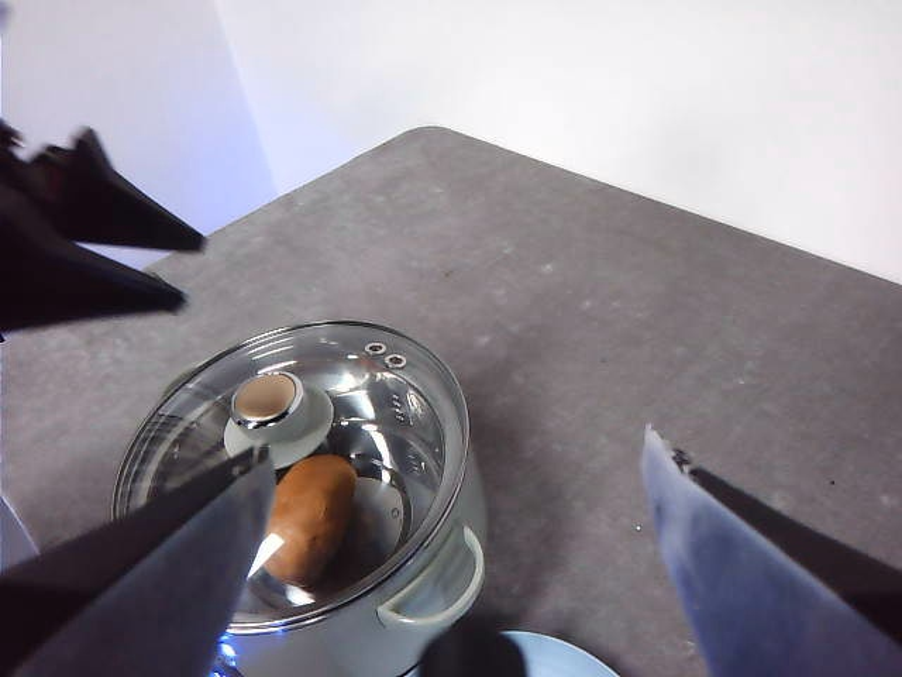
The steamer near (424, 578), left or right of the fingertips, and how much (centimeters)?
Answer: The sideways correction needed to align the end effector with the steamer near (424, 578) is 2 centimetres to the left.
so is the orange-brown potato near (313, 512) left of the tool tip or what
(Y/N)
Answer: Y
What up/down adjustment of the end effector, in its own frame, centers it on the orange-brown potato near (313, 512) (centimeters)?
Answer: The gripper's vertical error to the orange-brown potato near (313, 512), expressed in its own frame, is 20 centimetres down.
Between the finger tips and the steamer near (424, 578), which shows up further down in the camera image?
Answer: The steamer near (424, 578) is further down in the camera image.
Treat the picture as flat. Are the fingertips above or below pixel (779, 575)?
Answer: In the picture, the fingertips are above pixel (779, 575).
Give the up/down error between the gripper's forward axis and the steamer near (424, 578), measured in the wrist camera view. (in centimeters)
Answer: In the tool frame, the up-or-down offset from the tool line to the steamer near (424, 578) is 20 centimetres down.
